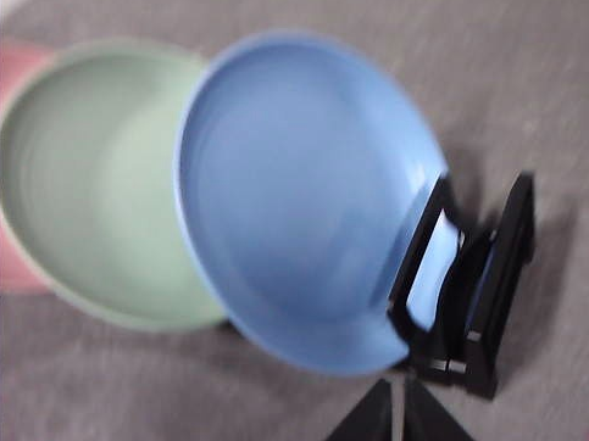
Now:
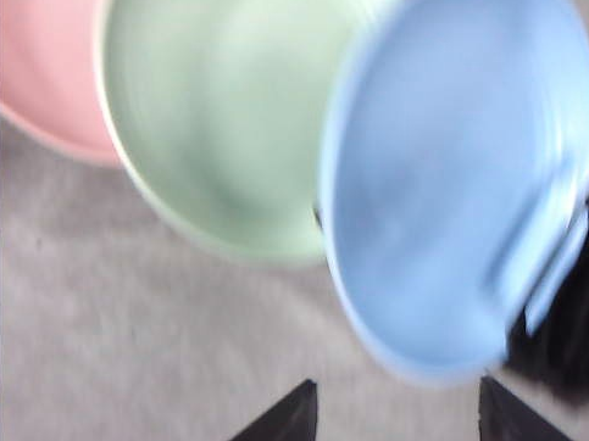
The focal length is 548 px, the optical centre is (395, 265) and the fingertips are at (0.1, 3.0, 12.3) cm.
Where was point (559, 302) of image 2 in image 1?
[444, 300]
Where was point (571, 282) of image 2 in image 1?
[450, 282]
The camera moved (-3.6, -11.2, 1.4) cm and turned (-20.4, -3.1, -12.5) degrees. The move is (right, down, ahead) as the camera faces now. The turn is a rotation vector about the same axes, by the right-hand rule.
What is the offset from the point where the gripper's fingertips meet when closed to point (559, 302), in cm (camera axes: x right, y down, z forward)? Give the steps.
In image 1: (444, 300)
Lens distortion: small
Corrected for the turn = (444, 300) rotated by (20.4, 3.1, 12.5) degrees = (489, 115)
Disparity in y = 115 - 302 = -187 px
Pixels from centre = 115 - 265 = -150 px
Depth = (focal length · move down - pixels from centre · move ahead) / disparity = (548 · (-11.2) - (-150) · 1.4) / (-187) = (-6137.6 - (-210)) / (-187) = -5927.6 / (-187) = 31.7 cm
Right of the camera = (x - centre x) · depth / focal length = (559 - 395) · 31.7 / 548 = 9.5 cm
Down from the camera = (y - centre y) · depth / focal length = (302 - 265) · 31.7 / 548 = 2.1 cm
Offset = (right, down, depth) - fingertips = (9.5, 2.1, 31.7) - (0.1, 3.0, 12.3) = (9.4, -0.9, 19.4) cm
Between the fingers? no
